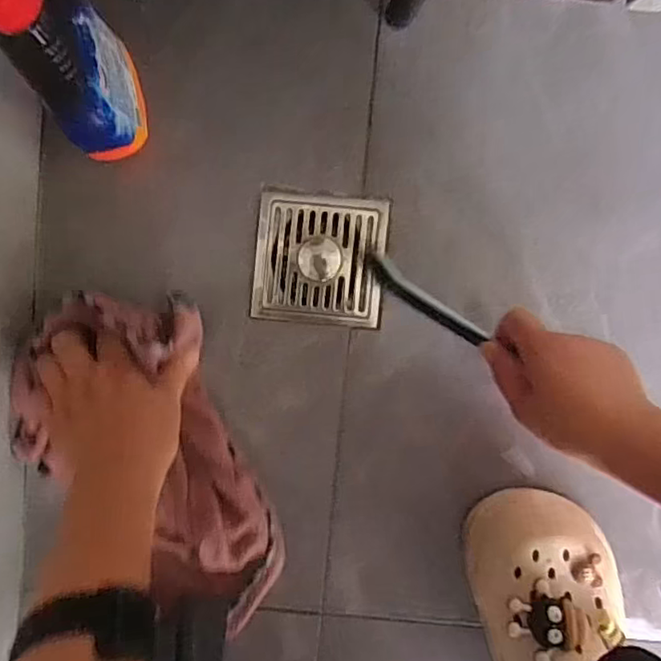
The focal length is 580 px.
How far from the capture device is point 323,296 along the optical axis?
1.456 feet

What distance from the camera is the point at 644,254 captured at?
1.518 feet

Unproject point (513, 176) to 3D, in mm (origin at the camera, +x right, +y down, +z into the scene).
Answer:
(138, -117, 451)

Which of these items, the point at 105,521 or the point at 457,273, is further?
the point at 457,273

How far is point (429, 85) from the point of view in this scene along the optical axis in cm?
43.7

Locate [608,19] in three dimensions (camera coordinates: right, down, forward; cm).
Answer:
(20.0, -22.6, 43.8)

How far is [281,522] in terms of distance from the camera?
1.498 feet

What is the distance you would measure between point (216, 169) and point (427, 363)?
0.218m

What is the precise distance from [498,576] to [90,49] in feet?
1.442

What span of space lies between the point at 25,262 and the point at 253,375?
18.8 cm

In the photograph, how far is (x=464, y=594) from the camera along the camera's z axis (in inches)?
18.48

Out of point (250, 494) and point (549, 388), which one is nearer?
point (549, 388)

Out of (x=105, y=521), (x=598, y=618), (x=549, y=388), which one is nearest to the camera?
(x=105, y=521)

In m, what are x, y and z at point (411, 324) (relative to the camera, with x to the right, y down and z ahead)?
(0.061, -0.005, 0.446)

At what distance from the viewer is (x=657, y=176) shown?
45.5 cm

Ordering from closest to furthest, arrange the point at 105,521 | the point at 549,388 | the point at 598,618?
the point at 105,521
the point at 549,388
the point at 598,618

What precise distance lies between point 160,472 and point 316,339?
0.158 metres

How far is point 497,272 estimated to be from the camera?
45.6 cm

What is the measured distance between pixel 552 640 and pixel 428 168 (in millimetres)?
344

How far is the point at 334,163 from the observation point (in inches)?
17.15

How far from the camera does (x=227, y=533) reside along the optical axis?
1.396 feet

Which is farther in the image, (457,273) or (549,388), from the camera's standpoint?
(457,273)

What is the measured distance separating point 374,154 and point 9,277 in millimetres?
277
